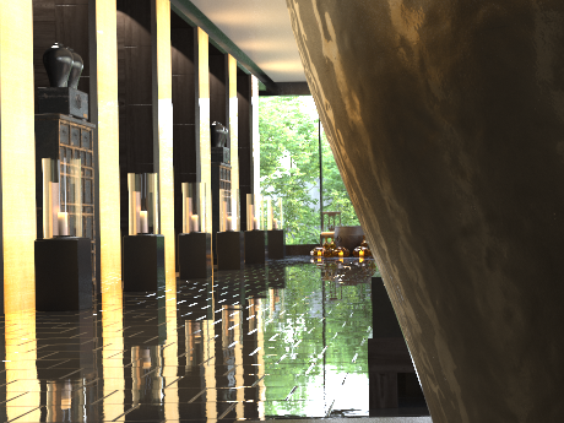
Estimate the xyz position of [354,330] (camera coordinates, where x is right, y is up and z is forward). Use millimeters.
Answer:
(499, -813, 7412)

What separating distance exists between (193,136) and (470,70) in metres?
18.6

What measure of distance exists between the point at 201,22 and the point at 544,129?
63.1ft

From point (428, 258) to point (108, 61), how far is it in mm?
13459

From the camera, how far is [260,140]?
3007cm

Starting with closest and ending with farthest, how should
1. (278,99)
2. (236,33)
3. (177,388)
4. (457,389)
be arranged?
(457,389) < (177,388) < (236,33) < (278,99)

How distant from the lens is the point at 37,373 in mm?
5725

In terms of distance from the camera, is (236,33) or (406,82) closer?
(406,82)

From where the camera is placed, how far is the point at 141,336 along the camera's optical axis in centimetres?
750

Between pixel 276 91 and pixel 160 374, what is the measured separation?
22.5 m

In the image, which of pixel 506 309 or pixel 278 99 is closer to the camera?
pixel 506 309

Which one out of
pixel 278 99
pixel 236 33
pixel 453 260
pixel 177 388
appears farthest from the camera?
pixel 278 99

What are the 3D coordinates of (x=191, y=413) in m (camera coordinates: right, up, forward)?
(-0.35, -0.79, 4.29)

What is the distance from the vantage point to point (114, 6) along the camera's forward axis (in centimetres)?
1377

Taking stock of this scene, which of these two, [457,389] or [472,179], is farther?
[457,389]

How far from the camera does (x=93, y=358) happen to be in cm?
629

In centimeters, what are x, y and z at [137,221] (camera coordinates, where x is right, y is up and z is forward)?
(-168, -12, 1316)

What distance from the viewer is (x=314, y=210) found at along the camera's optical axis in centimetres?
3305

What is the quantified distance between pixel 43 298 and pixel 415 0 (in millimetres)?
10228

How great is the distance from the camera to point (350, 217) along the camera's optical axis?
29.9 metres

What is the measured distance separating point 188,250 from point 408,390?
37.8ft

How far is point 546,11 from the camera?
22cm

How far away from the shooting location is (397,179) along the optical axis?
11.0 inches
